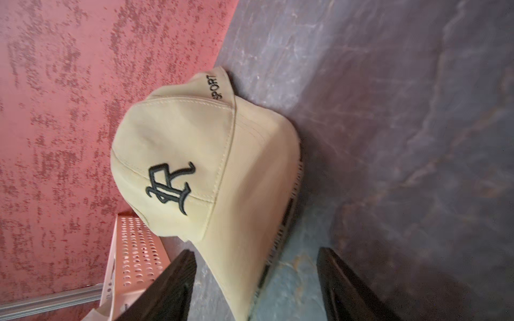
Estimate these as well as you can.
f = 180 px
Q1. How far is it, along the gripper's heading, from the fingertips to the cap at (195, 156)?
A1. 8.2 cm.

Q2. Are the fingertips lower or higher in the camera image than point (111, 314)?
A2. Higher.

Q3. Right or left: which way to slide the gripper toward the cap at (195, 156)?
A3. Left.

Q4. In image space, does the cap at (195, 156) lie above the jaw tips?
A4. Yes.

